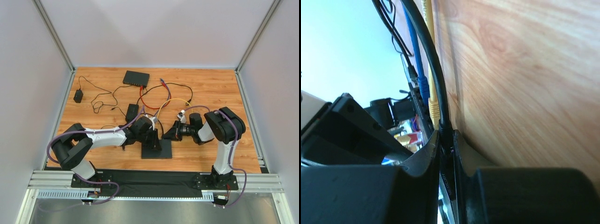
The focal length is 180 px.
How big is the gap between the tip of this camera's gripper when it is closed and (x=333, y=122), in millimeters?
116

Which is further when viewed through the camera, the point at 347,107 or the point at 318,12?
the point at 318,12

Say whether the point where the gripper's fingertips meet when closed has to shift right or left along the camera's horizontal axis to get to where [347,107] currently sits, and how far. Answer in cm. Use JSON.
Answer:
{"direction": "left", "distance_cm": 10.0}

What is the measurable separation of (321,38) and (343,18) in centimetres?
10.7

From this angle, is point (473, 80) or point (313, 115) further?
point (313, 115)

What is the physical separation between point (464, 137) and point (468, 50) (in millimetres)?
74

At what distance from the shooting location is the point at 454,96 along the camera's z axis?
5.30 inches

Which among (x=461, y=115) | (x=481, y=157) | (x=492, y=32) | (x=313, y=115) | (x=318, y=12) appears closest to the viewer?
(x=492, y=32)

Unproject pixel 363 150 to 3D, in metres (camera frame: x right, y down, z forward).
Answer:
(-0.095, 0.045, 0.202)

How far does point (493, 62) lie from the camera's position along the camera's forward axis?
0.222ft

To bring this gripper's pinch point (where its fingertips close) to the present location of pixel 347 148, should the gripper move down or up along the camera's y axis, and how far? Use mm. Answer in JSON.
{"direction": "down", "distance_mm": 19}

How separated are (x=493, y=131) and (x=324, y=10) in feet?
2.392

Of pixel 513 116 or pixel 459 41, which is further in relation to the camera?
pixel 459 41

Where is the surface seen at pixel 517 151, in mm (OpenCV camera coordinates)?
(26, 16, 69)

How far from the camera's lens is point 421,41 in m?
0.108

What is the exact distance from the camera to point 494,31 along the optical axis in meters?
0.061

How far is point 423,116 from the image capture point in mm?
198

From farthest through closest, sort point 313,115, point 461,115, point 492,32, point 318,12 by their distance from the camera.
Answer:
point 318,12 → point 313,115 → point 461,115 → point 492,32

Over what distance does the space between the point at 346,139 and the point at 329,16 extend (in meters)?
0.599

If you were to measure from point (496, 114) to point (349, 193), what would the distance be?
61 millimetres

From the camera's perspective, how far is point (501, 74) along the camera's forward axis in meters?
0.065

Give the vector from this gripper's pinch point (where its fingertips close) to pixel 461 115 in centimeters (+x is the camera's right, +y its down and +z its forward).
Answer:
(1.1, -1.8, -1.8)

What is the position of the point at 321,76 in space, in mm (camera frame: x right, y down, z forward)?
(-494, -136, 694)

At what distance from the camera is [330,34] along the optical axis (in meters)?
0.621

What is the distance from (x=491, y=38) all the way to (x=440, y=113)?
74mm

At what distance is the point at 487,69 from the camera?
0.241ft

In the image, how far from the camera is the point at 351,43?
65.9 cm
